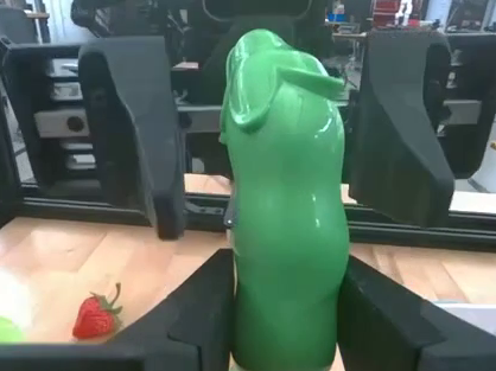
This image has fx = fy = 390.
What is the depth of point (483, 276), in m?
0.429
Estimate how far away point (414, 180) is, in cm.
9.8
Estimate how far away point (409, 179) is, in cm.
10.1
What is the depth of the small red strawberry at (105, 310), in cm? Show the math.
Actual span: about 3.4 cm
Edges: (78, 312), (121, 310)
Apparent span = sqrt((121 - 78)^2 + (312 - 310)^2) = 43 px
Depth = focal length * actual span / apparent span = 390 * 3.4 / 43 = 30.8 cm
